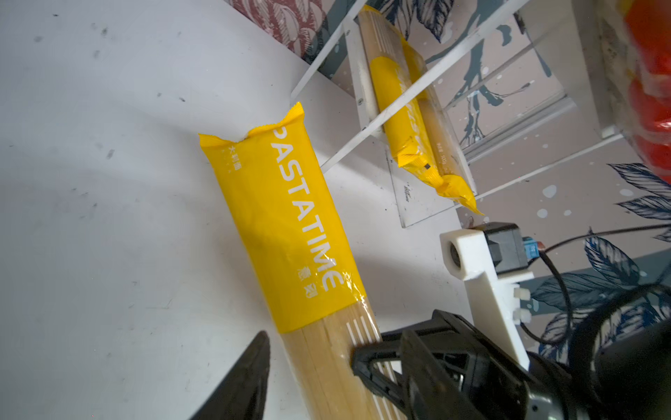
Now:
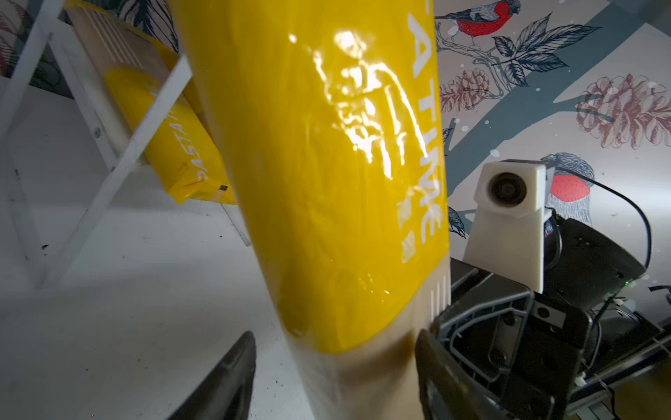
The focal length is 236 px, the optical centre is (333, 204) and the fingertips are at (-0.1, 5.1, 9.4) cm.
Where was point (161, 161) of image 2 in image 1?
[394, 132]
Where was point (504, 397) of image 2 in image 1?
out of view
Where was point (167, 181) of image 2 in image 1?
[395, 148]
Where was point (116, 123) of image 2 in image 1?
[371, 97]
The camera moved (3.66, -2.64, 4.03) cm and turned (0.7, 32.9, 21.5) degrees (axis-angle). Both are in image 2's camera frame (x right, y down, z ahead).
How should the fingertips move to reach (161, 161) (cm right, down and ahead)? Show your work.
In image 1: (394, 132)
Lens distortion: small
With the camera's turn undone = (394, 132) rotated by (-0.7, -32.9, -21.5) degrees = (225, 140)
Disparity in x = 225 − 161 = 64 px
Pixels from centre = 225 − 333 = -108 px
Depth = (focal length × move right − pixels from centre × move ahead) ÷ disparity = (236 × 3.66 − (-108) × 4.03) ÷ 64 = (863.76 − (-435.24)) ÷ 64 = 1299 ÷ 64 = 20.3 cm
Right of the camera ≈ -14.8 cm
Down from the camera ≈ -3.5 cm
Offset = (right, down, depth) − fingertips = (-14.8, -3.5, 20.3) − (-0.1, 5.1, 9.4) = (-14.7, -8.6, 10.9) cm
Between the fingers? no
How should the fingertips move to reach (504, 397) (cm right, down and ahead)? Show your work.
In image 1: out of view, so can't triangulate
Depth by eye ≈ 14.0 cm
Right of the camera ≈ 10.1 cm
Down from the camera ≈ 10.7 cm
Offset = (right, down, depth) − fingertips = (10.1, 10.7, 14.0) − (-0.1, 5.1, 9.4) = (10.2, 5.6, 4.6) cm
Between the fingers? no
